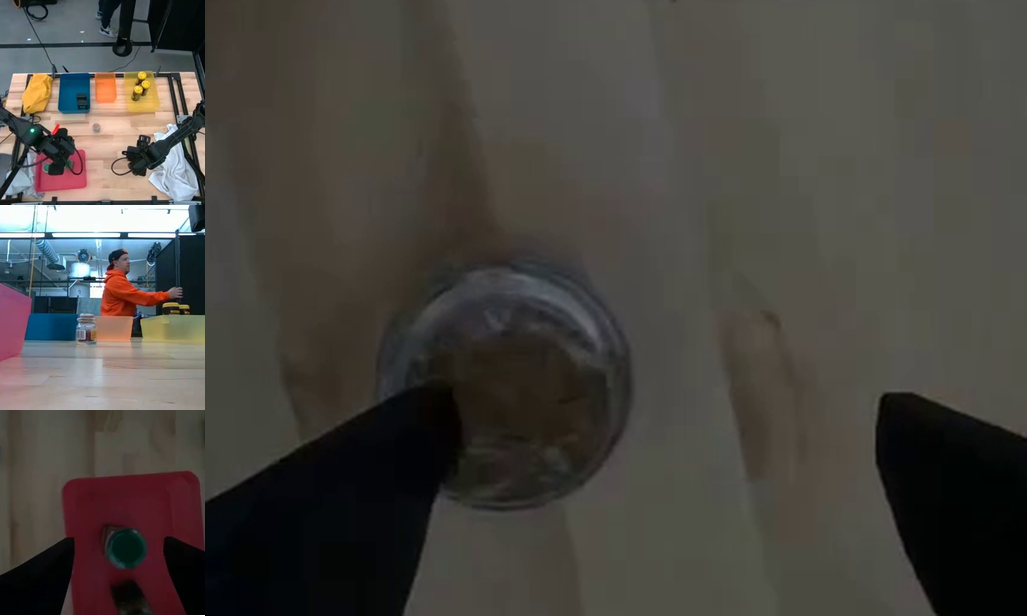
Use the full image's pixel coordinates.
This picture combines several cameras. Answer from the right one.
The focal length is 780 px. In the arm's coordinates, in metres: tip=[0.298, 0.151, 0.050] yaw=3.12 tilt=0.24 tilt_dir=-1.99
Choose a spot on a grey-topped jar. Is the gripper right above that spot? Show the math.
Grey-topped jar: pixel (508, 383)
Where the gripper would land: (613, 332)
Error right in the picture ~ -0.022 m
Error up in the picture ~ 0.005 m (as if seen from straight overhead; perspective puts the point's pixel below the landing spot)
Picture right, in the arm's axes = (cos(yaw), sin(yaw)) = (cos(3.12), sin(3.12)) = (-1.000, 0.022)
Picture up, in the arm's axes = (-sin(yaw), cos(yaw)) = (-0.022, -1.000)
Move = error right * picture right + error up * picture up = -0.022 * (-1.000, 0.022) + 0.005 * (-0.022, -1.000) = (0.022, -0.005) m
Goal = tip + move = (0.298, 0.151) + (0.022, -0.005) = (0.320, 0.146) m
Length of the move = sqrt(0.022**2 + (-0.005)**2) = 0.023 m
Lined up (within 0.02 m)? 0.023 >= 0.02, so no
